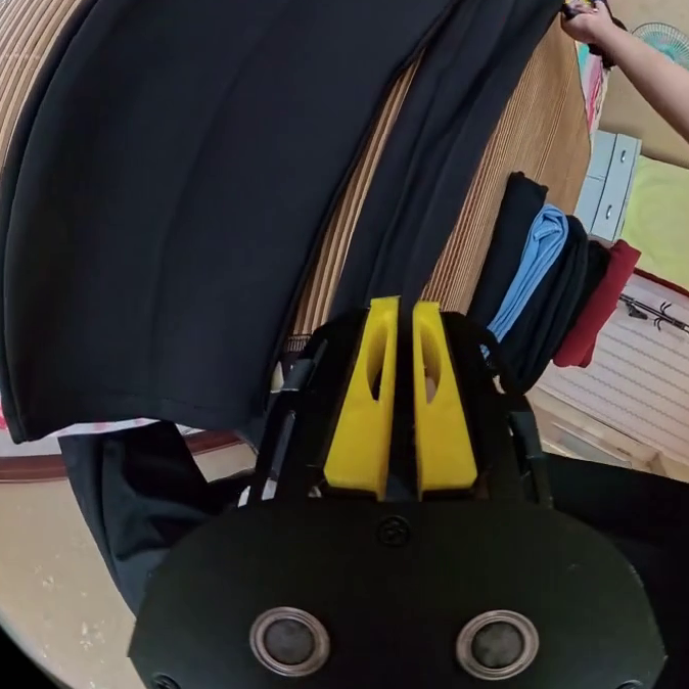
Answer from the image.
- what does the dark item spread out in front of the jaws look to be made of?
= It looks like a smooth woven or knit fabric.
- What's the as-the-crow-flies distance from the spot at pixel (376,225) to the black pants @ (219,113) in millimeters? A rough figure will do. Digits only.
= 137
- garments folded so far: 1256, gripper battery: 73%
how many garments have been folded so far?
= 1256 garments
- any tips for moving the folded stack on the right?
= Support it from underneath and keep it level so the folds don't come undone.
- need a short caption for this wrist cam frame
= Gripper folding dark clothes
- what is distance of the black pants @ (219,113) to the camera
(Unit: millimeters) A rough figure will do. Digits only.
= 108
